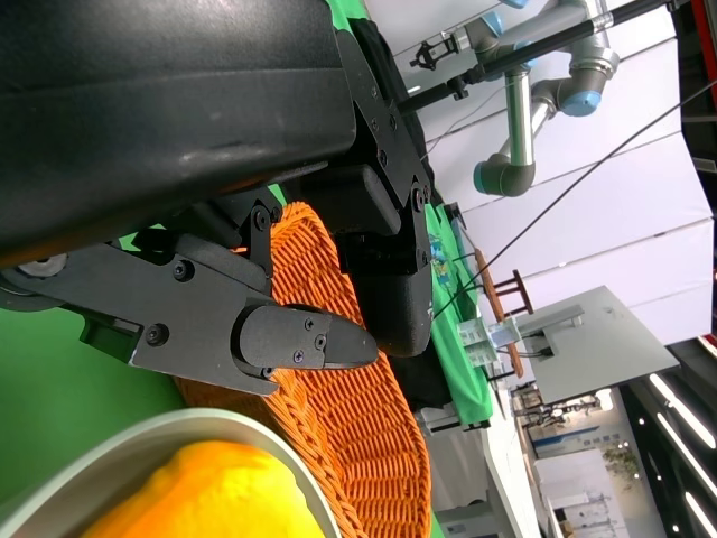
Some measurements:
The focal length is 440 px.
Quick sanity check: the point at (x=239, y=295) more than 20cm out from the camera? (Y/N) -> N.
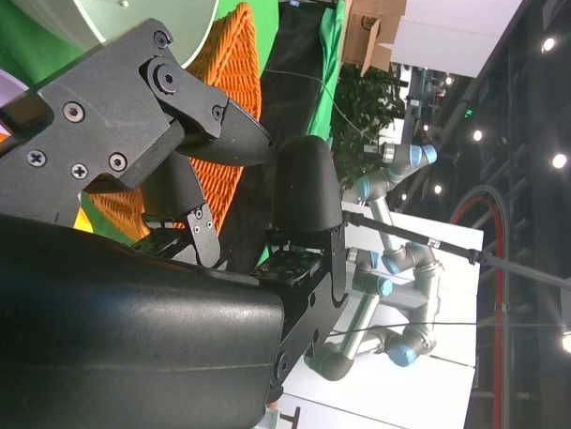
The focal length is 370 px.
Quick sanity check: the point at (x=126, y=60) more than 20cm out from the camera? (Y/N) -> N.
